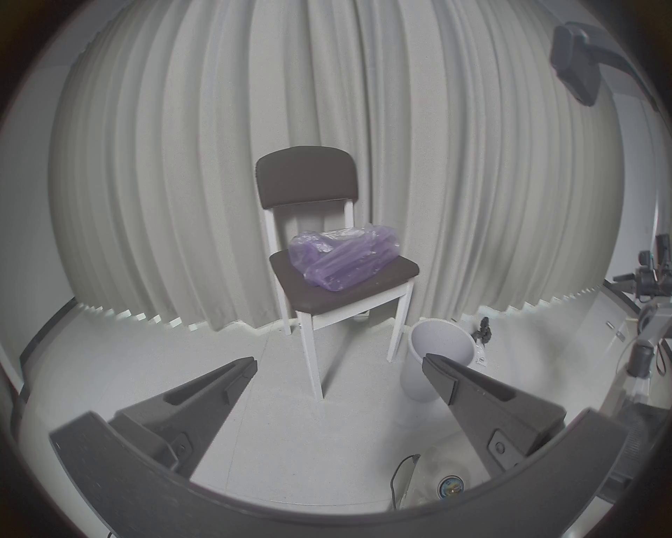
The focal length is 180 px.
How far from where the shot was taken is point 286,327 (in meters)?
0.84

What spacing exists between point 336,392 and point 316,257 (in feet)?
1.62

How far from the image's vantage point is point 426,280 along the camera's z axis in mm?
730

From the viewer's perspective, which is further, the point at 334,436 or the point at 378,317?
the point at 378,317

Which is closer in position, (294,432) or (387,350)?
(294,432)

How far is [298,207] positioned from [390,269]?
444mm

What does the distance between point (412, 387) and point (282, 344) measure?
0.58m

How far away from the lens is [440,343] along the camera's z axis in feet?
1.98

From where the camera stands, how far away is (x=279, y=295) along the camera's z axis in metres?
0.74

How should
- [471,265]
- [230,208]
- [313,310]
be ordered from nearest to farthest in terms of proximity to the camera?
[313,310] < [230,208] < [471,265]

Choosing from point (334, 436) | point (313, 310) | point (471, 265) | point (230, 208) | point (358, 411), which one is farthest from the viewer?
point (471, 265)

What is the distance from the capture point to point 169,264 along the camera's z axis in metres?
0.67

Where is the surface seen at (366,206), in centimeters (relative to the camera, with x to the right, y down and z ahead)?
(12.3, -24.7, 67.3)

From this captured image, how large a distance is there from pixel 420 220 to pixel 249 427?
976 millimetres

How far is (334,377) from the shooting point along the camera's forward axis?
0.65m

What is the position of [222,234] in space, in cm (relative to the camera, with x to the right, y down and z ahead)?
(-45.4, -14.4, 65.4)

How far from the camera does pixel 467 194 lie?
56.3 cm

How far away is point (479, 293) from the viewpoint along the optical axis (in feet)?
2.69

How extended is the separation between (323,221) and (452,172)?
22.67 inches

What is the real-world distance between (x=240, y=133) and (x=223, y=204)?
0.27 metres

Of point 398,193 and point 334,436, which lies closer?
point 334,436

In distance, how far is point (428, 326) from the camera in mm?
595

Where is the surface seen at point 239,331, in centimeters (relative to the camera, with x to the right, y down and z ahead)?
(-50.3, 32.3, 86.4)
